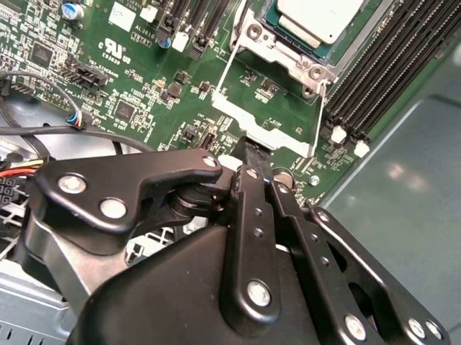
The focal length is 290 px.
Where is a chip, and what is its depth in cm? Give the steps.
Location: (42, 54)
Opposite edges: (38, 63), (45, 46)
Span in pixels = √((45 - 38)² + (63 - 46)²) = 18 px
Actual span ≈ 1.1 cm
Distance = focal length · actual span / span in pixels = 290 · 1.1 / 18 = 17.7 cm
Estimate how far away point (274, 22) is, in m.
0.164
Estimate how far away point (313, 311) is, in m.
0.072
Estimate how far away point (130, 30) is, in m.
0.171
